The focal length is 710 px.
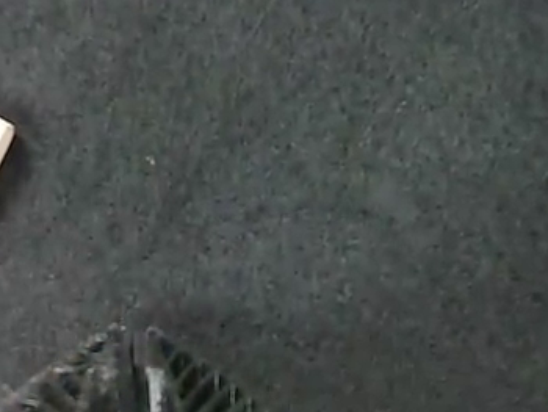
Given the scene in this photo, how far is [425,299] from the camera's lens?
138 millimetres

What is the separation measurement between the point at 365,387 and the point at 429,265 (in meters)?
0.026

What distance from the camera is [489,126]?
0.140 meters

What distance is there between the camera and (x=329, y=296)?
13.5cm

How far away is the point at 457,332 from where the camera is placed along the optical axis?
5.50 inches

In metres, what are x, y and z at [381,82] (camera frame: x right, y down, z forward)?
(0.019, -0.023, 0.136)

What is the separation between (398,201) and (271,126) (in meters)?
0.028

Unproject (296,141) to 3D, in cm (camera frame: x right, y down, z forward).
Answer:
(0.4, -1.2, 13.3)

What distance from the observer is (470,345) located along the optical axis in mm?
140

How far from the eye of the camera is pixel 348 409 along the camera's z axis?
136mm

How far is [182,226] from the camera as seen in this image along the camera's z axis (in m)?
0.130

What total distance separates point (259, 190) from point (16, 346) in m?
0.053

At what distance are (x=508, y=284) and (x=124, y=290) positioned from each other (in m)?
0.073

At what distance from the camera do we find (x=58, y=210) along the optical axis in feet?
0.413

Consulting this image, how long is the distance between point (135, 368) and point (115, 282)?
0.016 metres

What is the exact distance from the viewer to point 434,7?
0.451ft

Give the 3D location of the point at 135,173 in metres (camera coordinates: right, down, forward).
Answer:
(-0.025, -0.006, 0.128)
